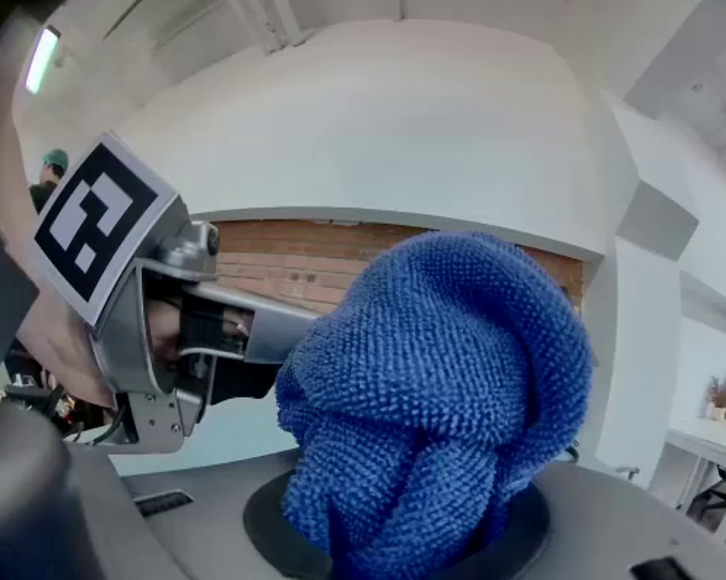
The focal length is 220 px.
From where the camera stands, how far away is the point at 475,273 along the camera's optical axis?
0.056m

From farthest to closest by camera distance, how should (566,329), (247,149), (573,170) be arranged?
(247,149) → (573,170) → (566,329)

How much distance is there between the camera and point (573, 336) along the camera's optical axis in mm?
40

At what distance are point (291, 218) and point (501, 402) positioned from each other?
0.944 metres

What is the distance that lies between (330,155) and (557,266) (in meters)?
0.928

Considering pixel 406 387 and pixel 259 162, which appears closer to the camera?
pixel 406 387

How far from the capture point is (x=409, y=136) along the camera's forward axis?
69.5 centimetres

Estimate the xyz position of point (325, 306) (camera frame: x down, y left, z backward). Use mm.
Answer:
(59, 143, -838)

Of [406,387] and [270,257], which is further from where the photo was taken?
[270,257]

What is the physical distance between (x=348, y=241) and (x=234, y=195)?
19.35 inches

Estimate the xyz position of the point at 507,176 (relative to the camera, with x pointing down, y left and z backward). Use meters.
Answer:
(-0.400, -0.462, -0.610)

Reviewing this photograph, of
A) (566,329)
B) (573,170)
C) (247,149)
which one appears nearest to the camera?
(566,329)

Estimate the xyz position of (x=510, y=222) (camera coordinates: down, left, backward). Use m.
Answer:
(-0.224, -0.449, -0.589)

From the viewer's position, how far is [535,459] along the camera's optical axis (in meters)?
0.039

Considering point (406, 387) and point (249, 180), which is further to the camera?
point (249, 180)

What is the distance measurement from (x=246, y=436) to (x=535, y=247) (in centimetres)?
101.7

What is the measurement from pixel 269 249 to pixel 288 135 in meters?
0.460

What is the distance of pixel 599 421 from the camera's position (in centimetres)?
36.5

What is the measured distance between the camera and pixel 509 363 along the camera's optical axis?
50 millimetres

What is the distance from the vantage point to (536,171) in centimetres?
58.8

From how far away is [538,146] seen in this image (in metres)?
0.598

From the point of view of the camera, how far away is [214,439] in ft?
1.208

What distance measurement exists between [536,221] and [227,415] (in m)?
1.043
